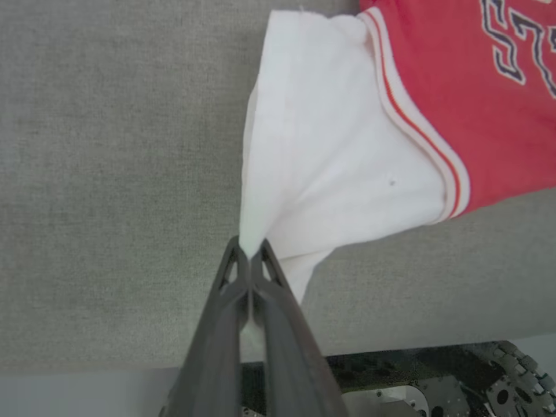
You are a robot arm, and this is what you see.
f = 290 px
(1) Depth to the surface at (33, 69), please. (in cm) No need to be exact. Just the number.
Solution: 16
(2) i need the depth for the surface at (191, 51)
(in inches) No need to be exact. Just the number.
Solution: 7
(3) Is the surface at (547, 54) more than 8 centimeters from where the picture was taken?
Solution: yes
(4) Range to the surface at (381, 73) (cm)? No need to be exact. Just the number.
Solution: 16
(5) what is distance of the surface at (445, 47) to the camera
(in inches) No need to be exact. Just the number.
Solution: 7
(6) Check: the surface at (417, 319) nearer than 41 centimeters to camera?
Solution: yes
